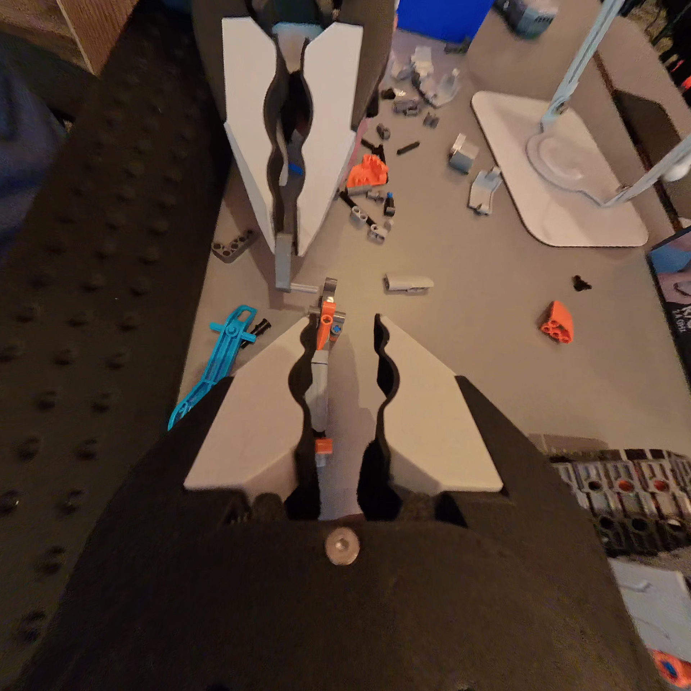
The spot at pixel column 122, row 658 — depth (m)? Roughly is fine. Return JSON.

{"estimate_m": 0.04}

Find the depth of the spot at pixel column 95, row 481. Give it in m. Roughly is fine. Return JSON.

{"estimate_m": 0.13}

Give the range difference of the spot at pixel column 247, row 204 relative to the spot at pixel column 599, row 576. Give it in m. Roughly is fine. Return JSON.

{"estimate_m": 0.18}

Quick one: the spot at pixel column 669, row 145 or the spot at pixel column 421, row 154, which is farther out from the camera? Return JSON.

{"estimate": "spot at pixel column 669, row 145"}

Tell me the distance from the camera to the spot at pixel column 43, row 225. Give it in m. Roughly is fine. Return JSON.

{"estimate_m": 0.17}

